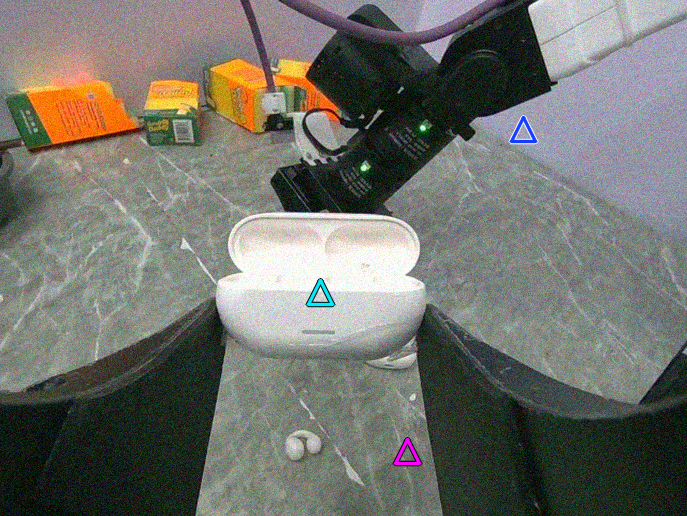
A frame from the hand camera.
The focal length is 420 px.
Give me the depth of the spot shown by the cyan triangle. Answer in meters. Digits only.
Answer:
0.126
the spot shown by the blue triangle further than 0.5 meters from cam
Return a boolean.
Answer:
True
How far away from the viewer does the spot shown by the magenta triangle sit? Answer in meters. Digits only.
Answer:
0.342
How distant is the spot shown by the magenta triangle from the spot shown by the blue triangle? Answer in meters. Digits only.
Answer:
0.660
